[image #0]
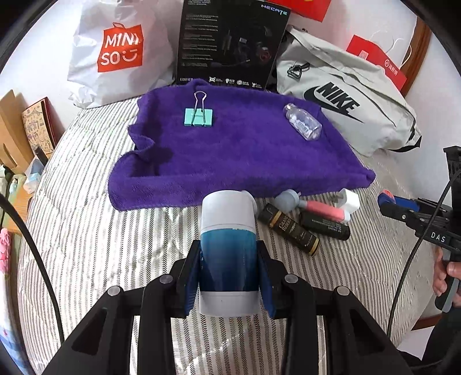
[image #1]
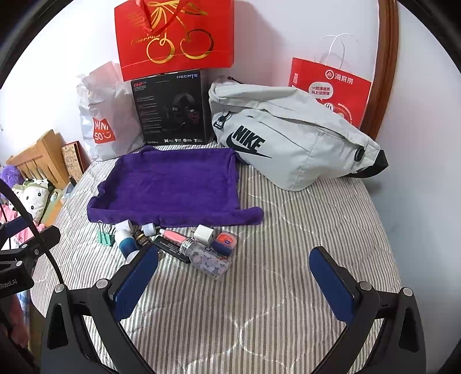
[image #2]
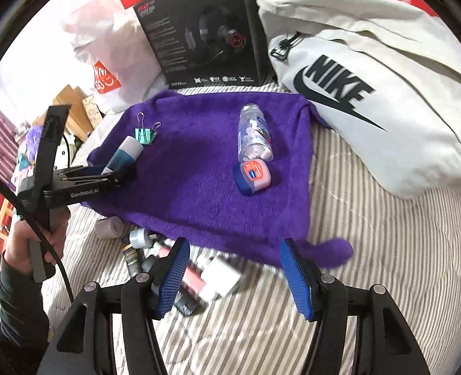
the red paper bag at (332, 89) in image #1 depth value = 34.4 cm
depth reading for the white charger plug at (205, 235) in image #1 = 28.5 cm
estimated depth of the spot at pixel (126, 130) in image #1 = 43.2 cm
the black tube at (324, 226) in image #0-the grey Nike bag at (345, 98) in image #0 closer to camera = the black tube
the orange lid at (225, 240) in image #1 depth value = 28.5 cm
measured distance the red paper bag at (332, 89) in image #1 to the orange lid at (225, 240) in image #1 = 44.0 cm
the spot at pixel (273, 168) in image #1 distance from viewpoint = 36.6 cm
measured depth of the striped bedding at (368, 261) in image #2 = 13.5 cm
